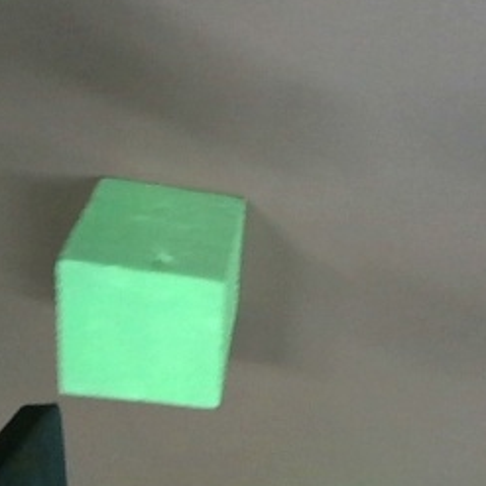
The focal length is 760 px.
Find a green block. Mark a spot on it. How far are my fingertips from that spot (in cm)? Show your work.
Where the fingertips would meet: at (288, 410), depth ≈ 16.4 cm
Green block: at (148, 266), depth ≈ 26.4 cm
Ahead = object depth - fingertip depth = 26.4 - 16.4 = 10.0 cm
Right of the fingertips ≈ -5.5 cm
Down from the fingertips ≈ -1.3 cm
Total distance = √(ahead² + right² + down²) = √(10.0² + (-5.5)² + (-1.3)²) = 11.5 cm
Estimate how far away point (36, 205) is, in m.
0.316
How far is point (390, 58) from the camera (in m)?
0.294
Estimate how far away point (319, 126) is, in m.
0.305
